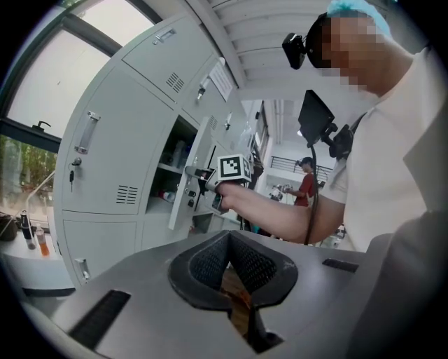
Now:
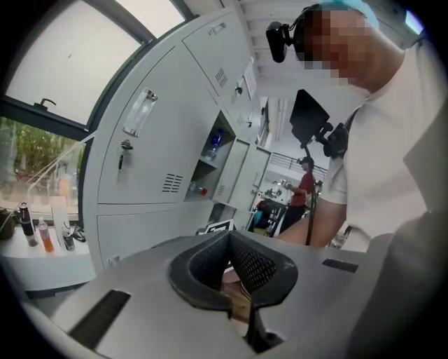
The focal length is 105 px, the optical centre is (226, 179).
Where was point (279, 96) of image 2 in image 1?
[269, 97]
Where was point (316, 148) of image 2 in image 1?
[321, 148]
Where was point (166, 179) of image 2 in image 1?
[118, 191]
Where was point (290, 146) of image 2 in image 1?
[292, 148]
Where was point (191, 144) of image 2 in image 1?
[143, 154]
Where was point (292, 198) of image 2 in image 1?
[295, 201]
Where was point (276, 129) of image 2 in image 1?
[276, 133]
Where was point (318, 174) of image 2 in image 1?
[323, 175]
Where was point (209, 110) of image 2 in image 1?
[162, 117]
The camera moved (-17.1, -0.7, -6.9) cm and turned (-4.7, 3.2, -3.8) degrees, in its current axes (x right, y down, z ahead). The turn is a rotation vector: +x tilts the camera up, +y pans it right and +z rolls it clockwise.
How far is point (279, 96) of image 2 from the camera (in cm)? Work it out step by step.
Match in image 1: (269, 97)
Lens distortion: too large to triangulate
Depth ≈ 133.6 cm
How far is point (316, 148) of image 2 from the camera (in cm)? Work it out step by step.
Match in image 1: (321, 148)
Lens distortion: too large to triangulate
Depth ≈ 465.0 cm
